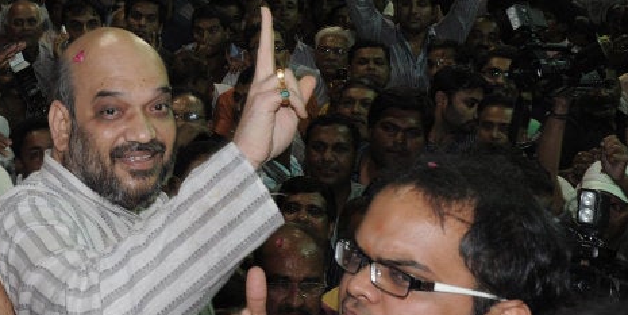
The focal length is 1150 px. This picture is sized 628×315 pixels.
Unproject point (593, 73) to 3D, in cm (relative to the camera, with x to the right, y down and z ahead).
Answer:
(109, -33, 447)

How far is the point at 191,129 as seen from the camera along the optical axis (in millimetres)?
5662

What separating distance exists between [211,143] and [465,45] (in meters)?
3.15

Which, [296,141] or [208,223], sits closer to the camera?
[208,223]

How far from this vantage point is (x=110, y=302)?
1853 mm

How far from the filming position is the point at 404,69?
287 inches

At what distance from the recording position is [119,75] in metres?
2.32

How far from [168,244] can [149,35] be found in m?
5.82

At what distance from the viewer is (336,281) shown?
4366 millimetres

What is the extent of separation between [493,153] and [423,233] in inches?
13.2

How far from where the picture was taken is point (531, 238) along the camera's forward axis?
1917 millimetres

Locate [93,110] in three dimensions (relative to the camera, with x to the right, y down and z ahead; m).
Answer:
(-0.44, -0.09, 2.31)

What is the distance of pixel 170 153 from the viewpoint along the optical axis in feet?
7.84

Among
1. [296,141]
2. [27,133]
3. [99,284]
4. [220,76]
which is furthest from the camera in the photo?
[220,76]

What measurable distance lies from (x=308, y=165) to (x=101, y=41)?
3.32 m

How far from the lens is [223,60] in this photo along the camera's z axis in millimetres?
7836

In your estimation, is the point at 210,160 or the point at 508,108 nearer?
the point at 210,160

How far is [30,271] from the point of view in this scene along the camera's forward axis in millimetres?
1984

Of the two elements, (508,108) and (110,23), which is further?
(110,23)

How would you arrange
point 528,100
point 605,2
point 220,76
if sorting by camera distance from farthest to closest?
point 605,2
point 220,76
point 528,100

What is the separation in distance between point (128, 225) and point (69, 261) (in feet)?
1.41

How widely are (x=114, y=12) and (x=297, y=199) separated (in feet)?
12.7

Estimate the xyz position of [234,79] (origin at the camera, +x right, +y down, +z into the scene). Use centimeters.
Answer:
(-52, -51, 747)
